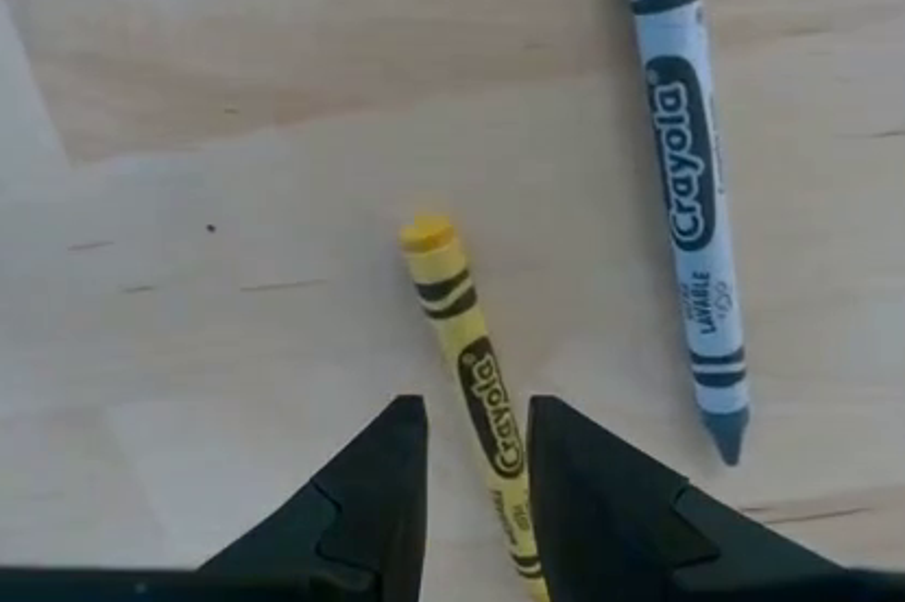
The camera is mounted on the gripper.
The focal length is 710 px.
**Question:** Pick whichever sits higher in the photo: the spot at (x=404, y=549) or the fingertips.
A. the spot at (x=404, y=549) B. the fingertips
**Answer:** B

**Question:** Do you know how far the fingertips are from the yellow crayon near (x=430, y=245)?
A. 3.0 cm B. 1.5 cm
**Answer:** A

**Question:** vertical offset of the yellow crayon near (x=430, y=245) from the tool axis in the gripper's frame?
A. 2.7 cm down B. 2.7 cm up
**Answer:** B

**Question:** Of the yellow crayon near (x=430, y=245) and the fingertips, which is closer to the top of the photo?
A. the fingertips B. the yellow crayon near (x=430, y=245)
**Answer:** B

